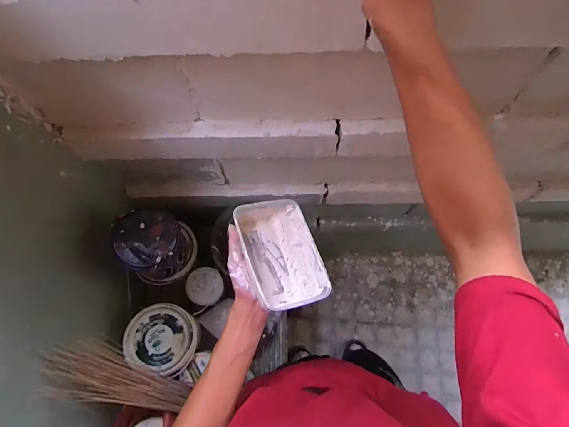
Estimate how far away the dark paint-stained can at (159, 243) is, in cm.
80.9
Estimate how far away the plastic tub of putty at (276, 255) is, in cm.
48.0
